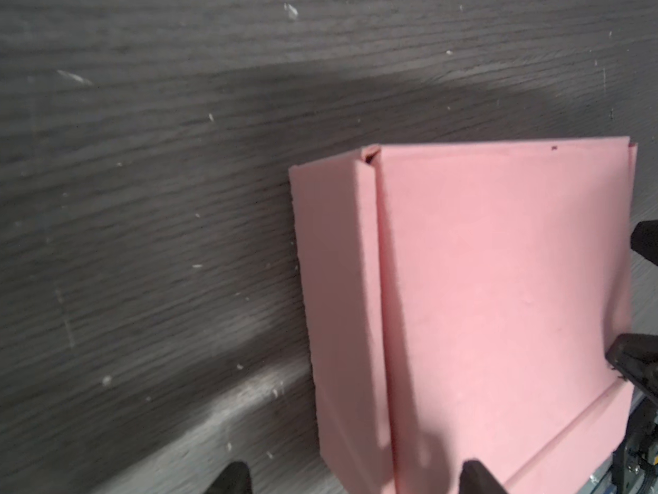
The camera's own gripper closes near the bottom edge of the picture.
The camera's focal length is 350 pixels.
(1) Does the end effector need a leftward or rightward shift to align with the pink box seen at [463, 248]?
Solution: right
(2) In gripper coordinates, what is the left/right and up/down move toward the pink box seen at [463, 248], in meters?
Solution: 0.032 m to the right; 0.052 m up
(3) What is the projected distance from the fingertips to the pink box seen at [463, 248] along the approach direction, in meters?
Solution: ~0.029 m
